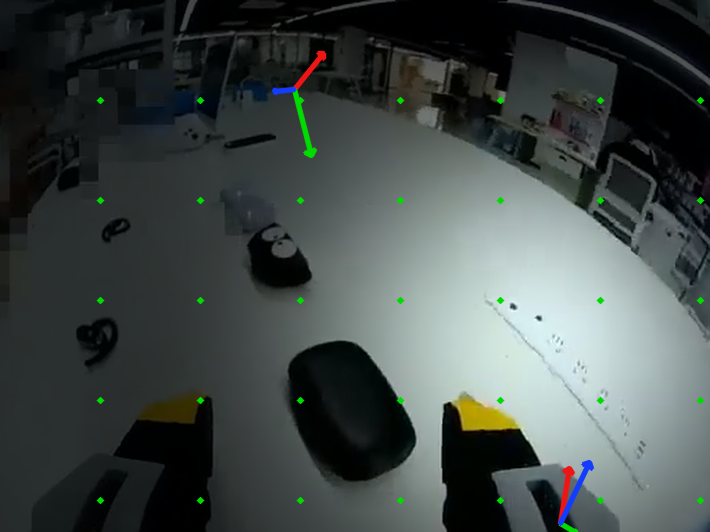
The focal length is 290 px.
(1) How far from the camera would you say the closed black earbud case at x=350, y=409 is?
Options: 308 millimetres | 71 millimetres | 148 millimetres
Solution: 148 millimetres
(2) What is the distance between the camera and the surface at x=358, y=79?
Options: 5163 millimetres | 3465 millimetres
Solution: 5163 millimetres
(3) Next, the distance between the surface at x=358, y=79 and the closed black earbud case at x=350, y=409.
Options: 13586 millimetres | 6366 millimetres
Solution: 6366 millimetres
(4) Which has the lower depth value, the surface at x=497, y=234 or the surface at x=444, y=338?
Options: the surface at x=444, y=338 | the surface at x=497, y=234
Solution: the surface at x=444, y=338
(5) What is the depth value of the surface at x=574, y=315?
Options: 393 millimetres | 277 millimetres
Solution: 277 millimetres
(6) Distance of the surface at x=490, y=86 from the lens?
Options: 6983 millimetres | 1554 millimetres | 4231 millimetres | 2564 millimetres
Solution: 4231 millimetres
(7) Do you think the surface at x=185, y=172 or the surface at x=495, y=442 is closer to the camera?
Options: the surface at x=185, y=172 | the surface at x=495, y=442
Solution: the surface at x=495, y=442
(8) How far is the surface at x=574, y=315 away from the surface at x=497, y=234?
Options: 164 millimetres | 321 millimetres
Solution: 164 millimetres
